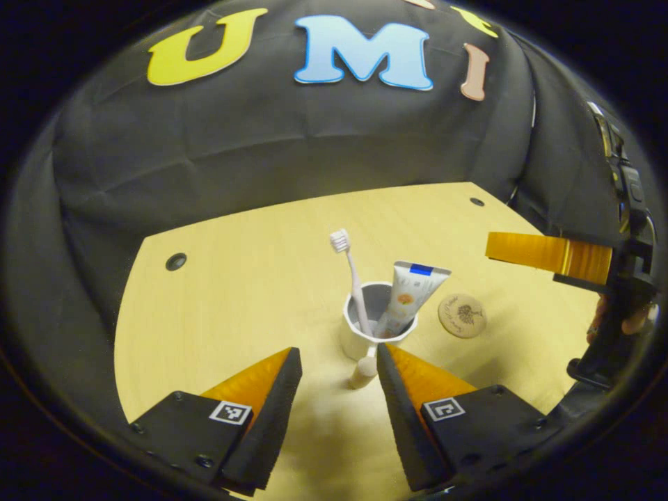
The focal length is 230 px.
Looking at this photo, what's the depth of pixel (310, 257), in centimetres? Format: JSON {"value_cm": 42.9}
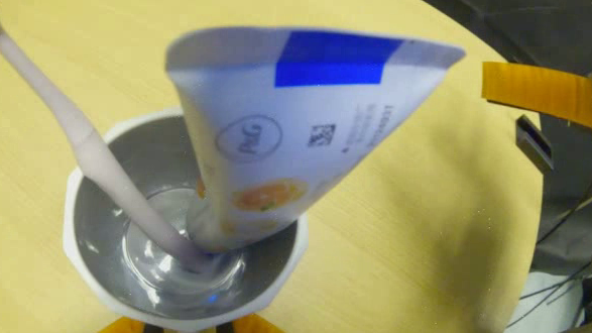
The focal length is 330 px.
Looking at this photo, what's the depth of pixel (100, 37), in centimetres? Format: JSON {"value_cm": 25.8}
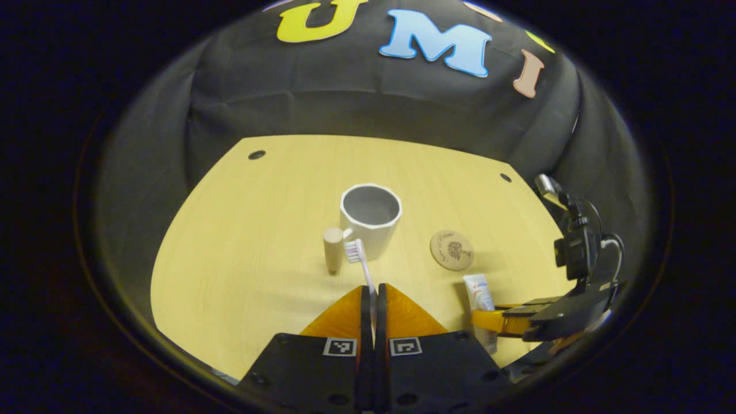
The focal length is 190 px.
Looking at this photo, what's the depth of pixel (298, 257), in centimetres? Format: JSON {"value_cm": 27.6}
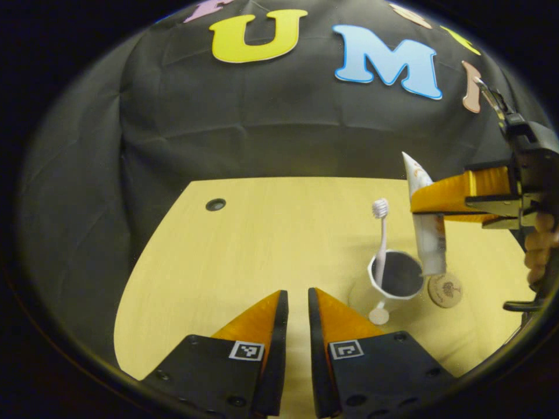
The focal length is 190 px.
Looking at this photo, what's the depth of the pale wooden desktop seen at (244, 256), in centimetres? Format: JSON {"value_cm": 33.7}
